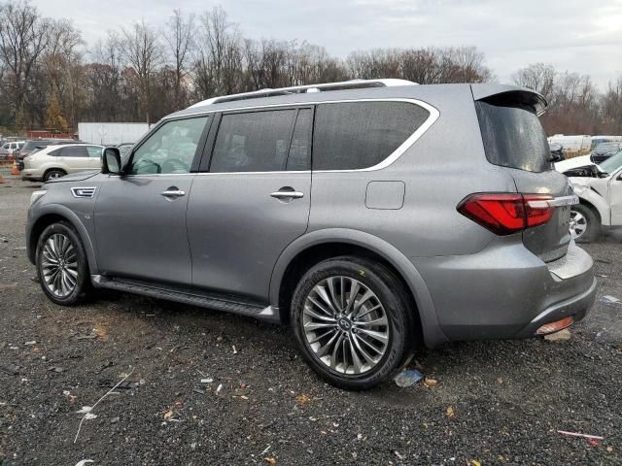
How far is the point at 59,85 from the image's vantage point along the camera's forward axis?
7131cm

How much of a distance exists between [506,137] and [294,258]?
148cm

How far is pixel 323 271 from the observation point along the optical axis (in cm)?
312

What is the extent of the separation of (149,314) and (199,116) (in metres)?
1.86

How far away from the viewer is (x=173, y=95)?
217 ft

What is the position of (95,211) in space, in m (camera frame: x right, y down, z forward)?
(-1.86, -0.19, 4.31)

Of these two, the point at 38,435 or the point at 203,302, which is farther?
the point at 203,302

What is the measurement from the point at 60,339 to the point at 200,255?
137cm

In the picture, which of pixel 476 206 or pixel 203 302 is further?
pixel 203 302

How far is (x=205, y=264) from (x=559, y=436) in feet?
8.11

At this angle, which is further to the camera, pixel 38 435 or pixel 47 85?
pixel 47 85

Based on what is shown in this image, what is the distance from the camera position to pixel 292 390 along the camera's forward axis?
124 inches

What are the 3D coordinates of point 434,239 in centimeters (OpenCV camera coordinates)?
(68, 3, 274)

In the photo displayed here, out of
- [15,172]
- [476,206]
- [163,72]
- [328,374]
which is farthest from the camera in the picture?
[163,72]

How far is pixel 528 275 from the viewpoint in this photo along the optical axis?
264 cm

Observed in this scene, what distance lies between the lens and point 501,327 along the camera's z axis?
2.71 m

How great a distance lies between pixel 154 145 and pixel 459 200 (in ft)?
8.68

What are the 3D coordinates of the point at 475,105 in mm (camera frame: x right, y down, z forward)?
(947, -735, 2873)

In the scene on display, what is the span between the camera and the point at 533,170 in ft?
9.74

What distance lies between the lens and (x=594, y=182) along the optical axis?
7.73 metres

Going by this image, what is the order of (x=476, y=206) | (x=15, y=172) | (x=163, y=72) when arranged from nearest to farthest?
(x=476, y=206), (x=15, y=172), (x=163, y=72)

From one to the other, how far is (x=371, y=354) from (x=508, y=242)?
41.3 inches

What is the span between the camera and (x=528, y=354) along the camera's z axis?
3.65 m
